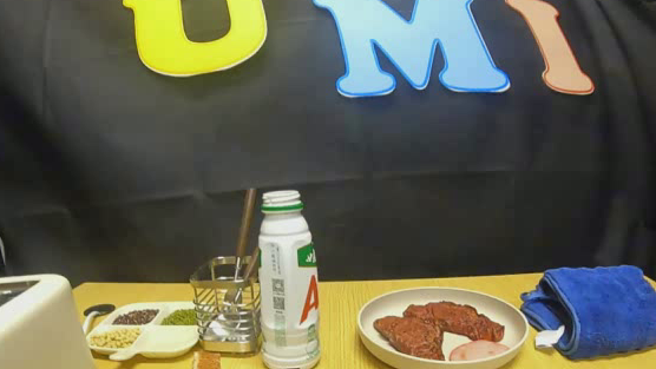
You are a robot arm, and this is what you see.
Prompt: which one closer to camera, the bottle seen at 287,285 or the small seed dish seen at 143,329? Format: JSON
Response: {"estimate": "bottle"}

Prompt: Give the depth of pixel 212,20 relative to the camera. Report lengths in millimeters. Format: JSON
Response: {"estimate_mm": 728}

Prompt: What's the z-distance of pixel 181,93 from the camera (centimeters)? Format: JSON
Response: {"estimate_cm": 71.4}

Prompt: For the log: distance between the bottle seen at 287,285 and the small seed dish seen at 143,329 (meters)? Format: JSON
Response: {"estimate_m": 0.227}

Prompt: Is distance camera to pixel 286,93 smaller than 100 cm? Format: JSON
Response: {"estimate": true}

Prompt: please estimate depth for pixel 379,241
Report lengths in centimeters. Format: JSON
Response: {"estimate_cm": 73.0}

